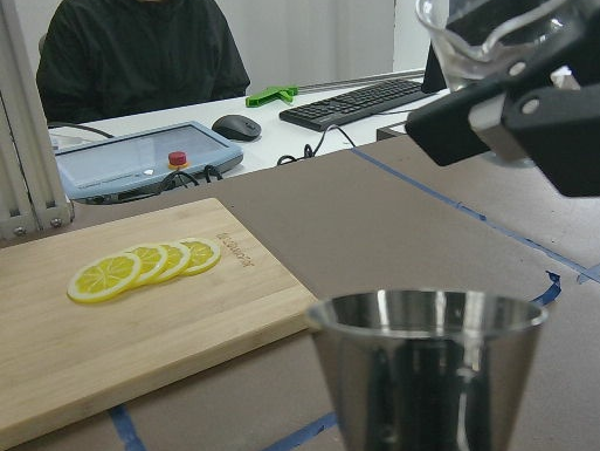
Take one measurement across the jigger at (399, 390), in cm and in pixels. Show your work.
Real size ≈ 3.8 cm
Edges: (329, 390), (522, 390)
Apparent size = 522 − 329 = 193 px
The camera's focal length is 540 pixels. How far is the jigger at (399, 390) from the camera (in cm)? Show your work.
Depth = focal length × real size ÷ apparent size = 540 × 3.8 ÷ 193 = 10.6 cm
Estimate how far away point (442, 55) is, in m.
0.176
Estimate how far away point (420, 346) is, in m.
0.096
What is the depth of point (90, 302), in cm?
42.9
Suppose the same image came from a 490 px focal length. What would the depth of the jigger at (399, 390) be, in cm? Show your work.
Depth = focal length × real size ÷ apparent size = 490 × 3.8 ÷ 193 = 9.6 cm
